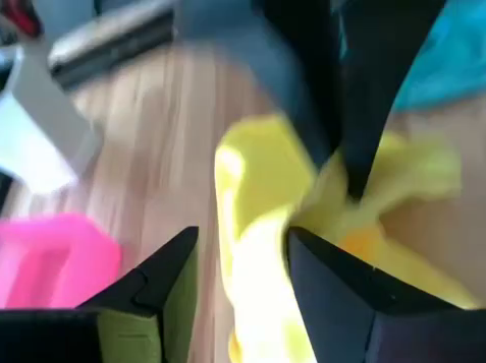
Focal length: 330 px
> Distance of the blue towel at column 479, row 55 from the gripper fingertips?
Measured at the fingertips, my distance to the blue towel at column 479, row 55 is 279 mm.
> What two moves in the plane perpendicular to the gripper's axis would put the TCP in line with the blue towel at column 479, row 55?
Aligning the claw with the blue towel at column 479, row 55 in the gripper frame takes 198 mm to the right and 65 mm up.
